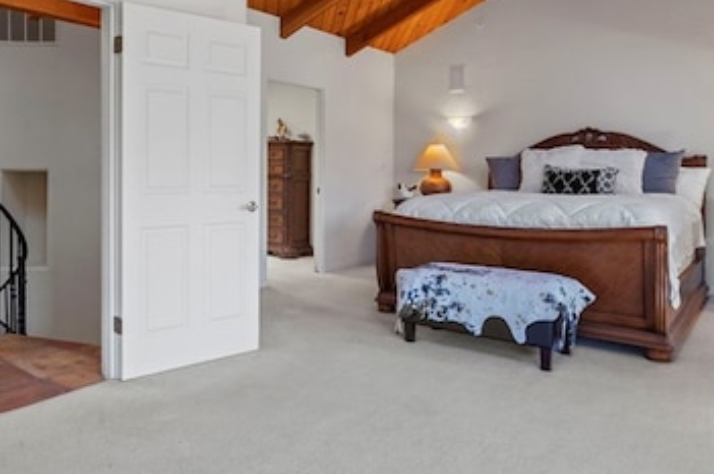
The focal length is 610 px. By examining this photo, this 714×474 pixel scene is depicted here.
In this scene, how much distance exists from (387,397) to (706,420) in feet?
4.87

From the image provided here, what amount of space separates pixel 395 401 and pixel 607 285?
6.00ft

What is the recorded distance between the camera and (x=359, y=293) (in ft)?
19.4

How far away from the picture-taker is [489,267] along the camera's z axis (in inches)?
180

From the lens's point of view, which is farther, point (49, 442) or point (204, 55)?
point (204, 55)

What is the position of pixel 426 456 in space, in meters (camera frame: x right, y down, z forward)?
(0.26, 0.88, 2.65)

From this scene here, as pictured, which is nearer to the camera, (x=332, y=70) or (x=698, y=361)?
(x=698, y=361)

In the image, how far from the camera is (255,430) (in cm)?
279

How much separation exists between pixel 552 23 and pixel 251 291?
491cm

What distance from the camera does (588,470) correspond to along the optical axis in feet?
8.62

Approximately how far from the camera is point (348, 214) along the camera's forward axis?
24.3 feet

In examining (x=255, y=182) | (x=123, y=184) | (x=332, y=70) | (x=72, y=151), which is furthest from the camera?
(x=332, y=70)

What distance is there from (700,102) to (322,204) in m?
3.88

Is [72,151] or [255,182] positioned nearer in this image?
[255,182]

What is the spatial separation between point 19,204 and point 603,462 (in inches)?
222

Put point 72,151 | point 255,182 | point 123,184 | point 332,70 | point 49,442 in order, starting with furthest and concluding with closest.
point 332,70
point 72,151
point 255,182
point 123,184
point 49,442

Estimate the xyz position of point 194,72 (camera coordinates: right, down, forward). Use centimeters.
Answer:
(-96, -97, 342)

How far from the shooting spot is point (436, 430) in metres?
2.92

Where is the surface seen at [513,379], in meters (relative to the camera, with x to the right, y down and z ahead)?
(0.85, 0.78, 3.67)

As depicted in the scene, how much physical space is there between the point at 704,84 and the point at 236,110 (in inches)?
191

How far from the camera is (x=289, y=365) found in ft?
12.2

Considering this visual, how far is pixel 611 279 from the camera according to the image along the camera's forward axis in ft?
14.0

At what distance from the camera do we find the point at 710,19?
617 cm
